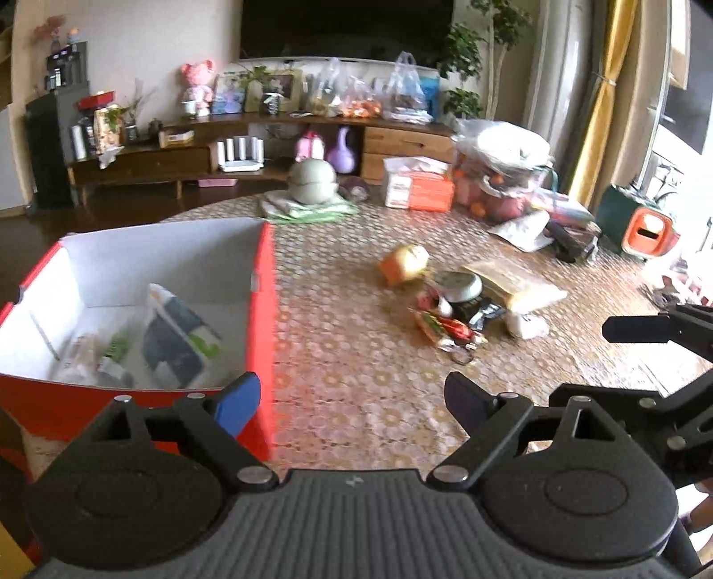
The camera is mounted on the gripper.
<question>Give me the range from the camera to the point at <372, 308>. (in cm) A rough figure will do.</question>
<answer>That's 40 centimeters.</answer>
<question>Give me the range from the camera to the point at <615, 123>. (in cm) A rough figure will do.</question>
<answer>That's 115 centimeters.</answer>
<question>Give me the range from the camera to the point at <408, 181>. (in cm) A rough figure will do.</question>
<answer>That's 60 centimeters.</answer>
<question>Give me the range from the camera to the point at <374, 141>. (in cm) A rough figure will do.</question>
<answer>That's 158 centimeters.</answer>
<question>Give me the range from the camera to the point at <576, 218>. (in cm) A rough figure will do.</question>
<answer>That's 67 centimeters.</answer>
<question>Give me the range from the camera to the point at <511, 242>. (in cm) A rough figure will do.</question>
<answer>That's 57 centimeters.</answer>
